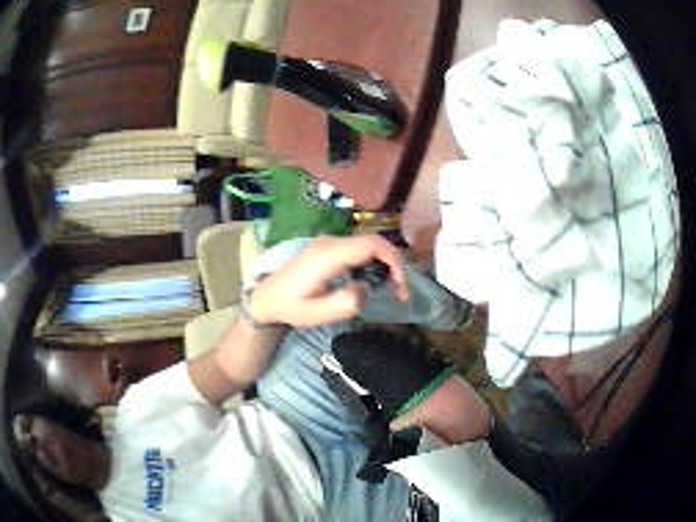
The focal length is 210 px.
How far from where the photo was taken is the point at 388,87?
0.227 meters

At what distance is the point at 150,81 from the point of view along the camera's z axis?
1.376m

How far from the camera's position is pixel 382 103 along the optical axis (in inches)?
8.44

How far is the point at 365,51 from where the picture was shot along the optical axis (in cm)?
24.3

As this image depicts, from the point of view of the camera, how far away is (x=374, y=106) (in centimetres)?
20.9

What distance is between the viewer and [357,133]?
0.296 m

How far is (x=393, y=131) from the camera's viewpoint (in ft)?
0.797

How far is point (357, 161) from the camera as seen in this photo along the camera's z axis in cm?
30.8

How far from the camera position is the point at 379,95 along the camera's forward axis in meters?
0.211
